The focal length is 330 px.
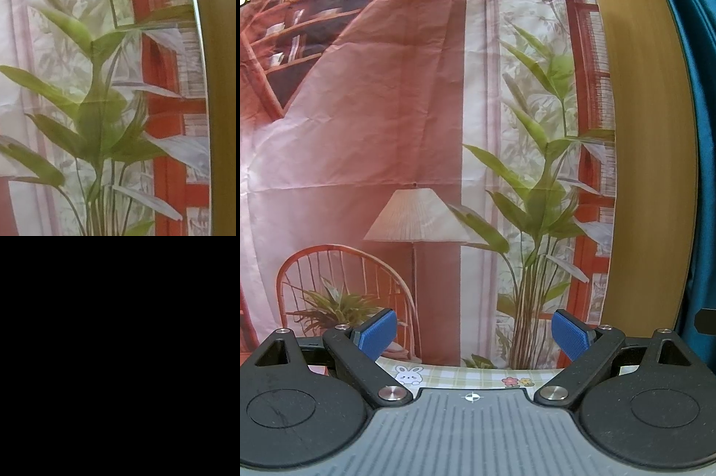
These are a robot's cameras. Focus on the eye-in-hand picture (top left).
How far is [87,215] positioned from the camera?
650mm

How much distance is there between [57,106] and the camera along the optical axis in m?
0.633

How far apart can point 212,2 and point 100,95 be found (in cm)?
29.7

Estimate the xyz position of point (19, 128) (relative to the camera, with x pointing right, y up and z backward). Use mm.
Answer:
(-190, -18, -640)

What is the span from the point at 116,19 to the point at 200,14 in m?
0.169

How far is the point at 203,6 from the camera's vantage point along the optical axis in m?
0.641

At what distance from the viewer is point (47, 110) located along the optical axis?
63.5cm

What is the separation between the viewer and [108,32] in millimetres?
617

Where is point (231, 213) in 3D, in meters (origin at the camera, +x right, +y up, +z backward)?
(0.242, -0.185, -0.659)

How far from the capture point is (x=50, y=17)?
24.46 inches

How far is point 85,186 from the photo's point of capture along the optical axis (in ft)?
2.110

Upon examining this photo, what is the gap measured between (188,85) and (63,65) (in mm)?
232

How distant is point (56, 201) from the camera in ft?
2.137

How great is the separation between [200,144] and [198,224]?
15.6 cm

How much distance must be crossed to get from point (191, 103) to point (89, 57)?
8.07 inches

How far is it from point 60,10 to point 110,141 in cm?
26.7

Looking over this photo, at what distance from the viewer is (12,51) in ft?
2.065

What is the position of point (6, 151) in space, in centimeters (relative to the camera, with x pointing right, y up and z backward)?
(-22.0, -6.4, -64.5)
